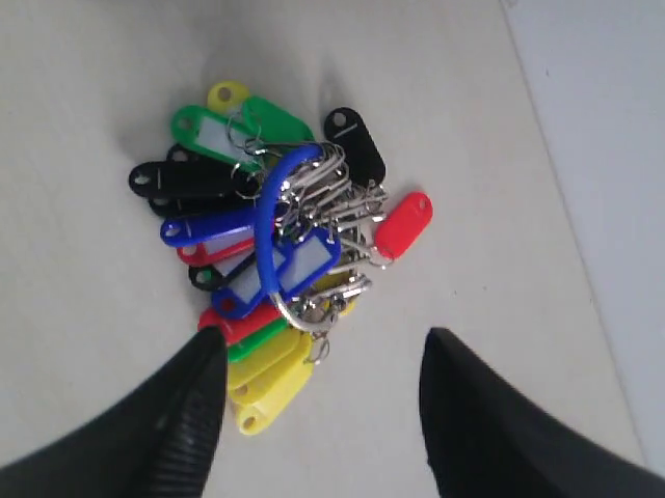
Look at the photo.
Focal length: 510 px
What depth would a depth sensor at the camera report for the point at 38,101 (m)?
0.215 metres
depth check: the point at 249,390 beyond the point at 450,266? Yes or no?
no
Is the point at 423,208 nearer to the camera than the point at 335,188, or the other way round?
the point at 335,188
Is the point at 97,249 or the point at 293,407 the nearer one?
the point at 97,249
